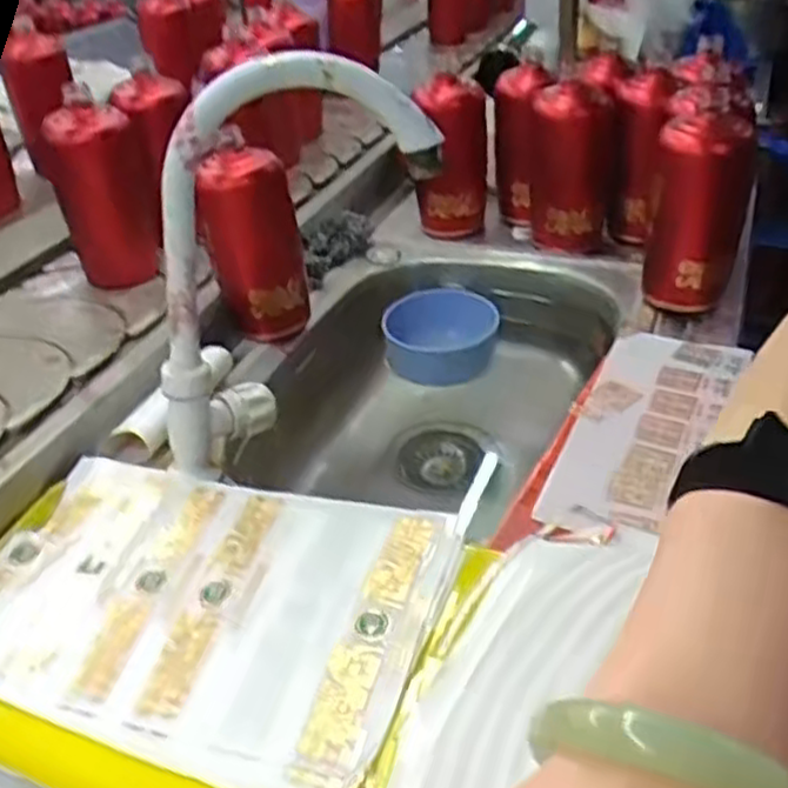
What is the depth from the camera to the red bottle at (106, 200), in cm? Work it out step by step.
Edge pixels: (72, 85), (134, 286)
Actual size across the line of sight ≈ 20.5 cm
Size in pixels = √((134 - 72)² + (286 - 85)²) = 210 px
Focal length ≈ 820 px
Distance = focal length · actual size / size in pixels = 820 · 20.5 / 210 = 80.0 cm
